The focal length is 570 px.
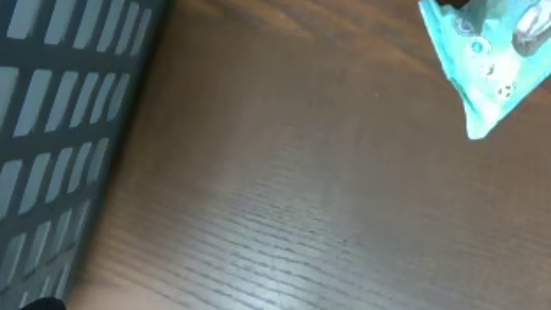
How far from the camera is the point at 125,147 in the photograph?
36.8cm

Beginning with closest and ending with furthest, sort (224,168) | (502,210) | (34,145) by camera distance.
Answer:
(34,145) → (502,210) → (224,168)

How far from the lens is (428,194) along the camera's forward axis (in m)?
0.335

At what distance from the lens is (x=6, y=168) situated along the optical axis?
0.232m

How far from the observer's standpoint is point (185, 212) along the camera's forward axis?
0.365m

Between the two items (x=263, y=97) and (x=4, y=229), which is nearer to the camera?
(x=4, y=229)

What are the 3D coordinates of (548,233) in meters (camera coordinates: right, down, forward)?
(0.161, 0.047, 0.324)

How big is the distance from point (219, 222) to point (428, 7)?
179 millimetres

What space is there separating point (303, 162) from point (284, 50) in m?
0.069

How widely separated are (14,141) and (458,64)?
21.2cm

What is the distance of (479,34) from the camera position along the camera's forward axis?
285 millimetres

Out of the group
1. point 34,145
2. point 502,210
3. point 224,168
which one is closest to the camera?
point 34,145

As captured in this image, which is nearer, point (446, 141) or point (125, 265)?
point (446, 141)

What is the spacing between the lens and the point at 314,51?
342 millimetres

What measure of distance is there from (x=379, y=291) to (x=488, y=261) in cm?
6.8

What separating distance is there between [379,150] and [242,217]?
9.4 cm

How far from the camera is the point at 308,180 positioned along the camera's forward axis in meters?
0.349

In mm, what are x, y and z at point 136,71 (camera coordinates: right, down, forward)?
(-81, -49, 345)

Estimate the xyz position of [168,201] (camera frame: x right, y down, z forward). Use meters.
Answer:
(-0.065, 0.029, 0.366)

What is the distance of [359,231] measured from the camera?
1.133 ft

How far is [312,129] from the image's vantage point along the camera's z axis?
0.345 metres

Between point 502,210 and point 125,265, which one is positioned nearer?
point 502,210

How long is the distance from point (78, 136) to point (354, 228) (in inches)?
6.41
